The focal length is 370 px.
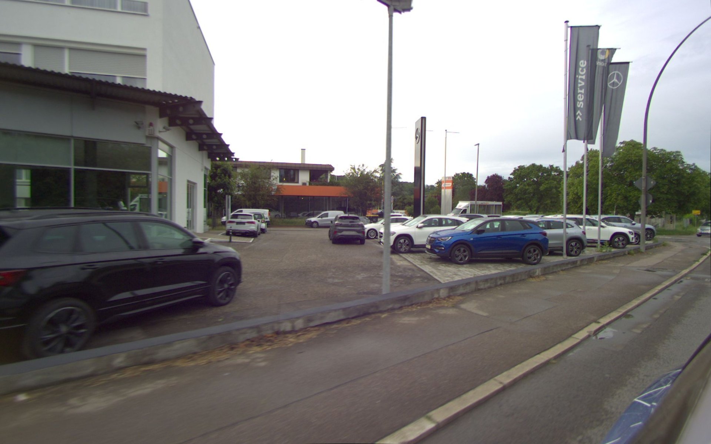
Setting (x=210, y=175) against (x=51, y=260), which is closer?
(x=51, y=260)

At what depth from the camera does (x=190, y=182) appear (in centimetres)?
1945

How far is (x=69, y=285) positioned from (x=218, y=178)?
78.3 ft

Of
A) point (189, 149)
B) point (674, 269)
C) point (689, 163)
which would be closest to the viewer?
point (674, 269)

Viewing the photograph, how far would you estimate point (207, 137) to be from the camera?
17.7 m

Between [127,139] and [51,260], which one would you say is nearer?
[51,260]

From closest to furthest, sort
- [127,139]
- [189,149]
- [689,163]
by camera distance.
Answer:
[127,139] < [189,149] < [689,163]

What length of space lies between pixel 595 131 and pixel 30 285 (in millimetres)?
17589

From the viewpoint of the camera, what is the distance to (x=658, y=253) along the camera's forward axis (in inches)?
621

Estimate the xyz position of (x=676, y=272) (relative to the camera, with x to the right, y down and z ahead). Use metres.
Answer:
(9.07, 1.45, 10.22)

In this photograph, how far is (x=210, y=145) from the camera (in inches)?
814

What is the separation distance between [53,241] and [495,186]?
7537 centimetres

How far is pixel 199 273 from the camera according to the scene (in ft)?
19.1

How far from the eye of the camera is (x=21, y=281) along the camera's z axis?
3.70m

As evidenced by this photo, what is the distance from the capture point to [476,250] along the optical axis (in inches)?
504

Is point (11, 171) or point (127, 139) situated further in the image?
point (11, 171)

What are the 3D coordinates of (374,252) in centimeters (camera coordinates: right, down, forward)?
(101, 142, 1540)

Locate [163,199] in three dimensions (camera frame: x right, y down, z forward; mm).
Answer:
(-8009, -753, 15683)

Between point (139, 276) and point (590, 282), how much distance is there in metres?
9.04

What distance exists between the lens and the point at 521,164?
234 feet

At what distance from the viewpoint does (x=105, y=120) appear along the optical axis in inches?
495

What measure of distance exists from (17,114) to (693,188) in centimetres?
5325

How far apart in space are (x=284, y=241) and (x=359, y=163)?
85.9ft
